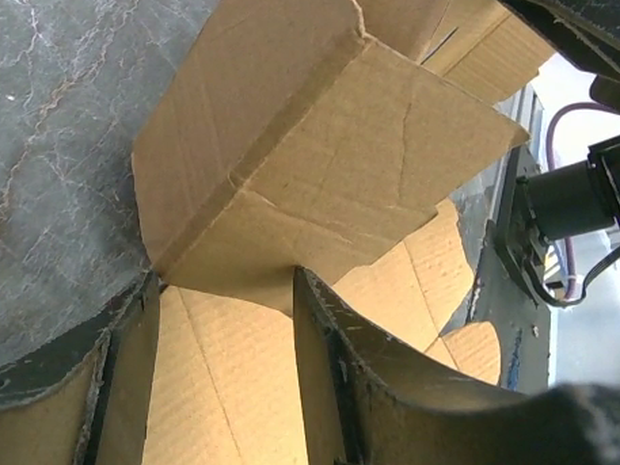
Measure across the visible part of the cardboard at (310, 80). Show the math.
True size ≈ 7.9 cm
Edge pixels: (209, 19), (470, 176)
Size in the image = √((470 − 209)² + (176 − 19)²) = 305 px
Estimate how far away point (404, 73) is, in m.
0.100
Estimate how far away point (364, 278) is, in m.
0.274
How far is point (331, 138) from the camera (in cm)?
11.2
